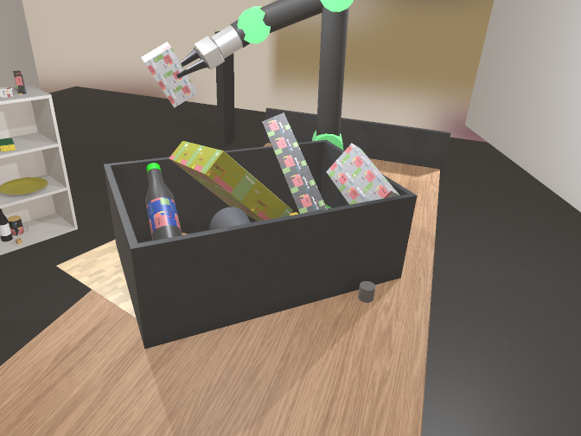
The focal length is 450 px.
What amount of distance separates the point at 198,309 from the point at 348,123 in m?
1.149

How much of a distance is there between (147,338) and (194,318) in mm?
92

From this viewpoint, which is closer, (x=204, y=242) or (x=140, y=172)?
(x=204, y=242)

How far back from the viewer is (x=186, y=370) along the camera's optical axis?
0.805 metres

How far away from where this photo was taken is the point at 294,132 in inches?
73.71

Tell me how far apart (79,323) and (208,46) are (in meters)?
0.873

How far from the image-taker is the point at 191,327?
87.2cm

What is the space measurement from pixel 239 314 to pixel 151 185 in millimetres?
342

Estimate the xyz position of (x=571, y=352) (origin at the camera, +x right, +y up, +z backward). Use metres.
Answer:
(1.379, -0.659, -2.196)

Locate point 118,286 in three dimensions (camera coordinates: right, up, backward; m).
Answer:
(-0.384, -0.153, -1.008)

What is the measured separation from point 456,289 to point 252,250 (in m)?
2.075

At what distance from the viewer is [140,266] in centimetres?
76.4

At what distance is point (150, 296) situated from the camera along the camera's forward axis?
2.622ft

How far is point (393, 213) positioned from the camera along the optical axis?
978 mm

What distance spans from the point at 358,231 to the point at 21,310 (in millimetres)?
2049

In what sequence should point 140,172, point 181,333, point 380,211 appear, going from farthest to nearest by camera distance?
point 140,172 → point 380,211 → point 181,333

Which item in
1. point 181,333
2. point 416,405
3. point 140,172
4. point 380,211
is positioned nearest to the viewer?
point 416,405

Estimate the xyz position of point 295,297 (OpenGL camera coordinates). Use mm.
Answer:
(10, -168, -959)

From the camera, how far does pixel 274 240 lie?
2.840 feet

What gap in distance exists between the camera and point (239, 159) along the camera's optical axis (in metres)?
1.190

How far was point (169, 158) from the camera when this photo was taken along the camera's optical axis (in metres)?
1.107

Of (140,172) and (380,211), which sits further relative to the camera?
(140,172)

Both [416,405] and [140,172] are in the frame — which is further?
[140,172]
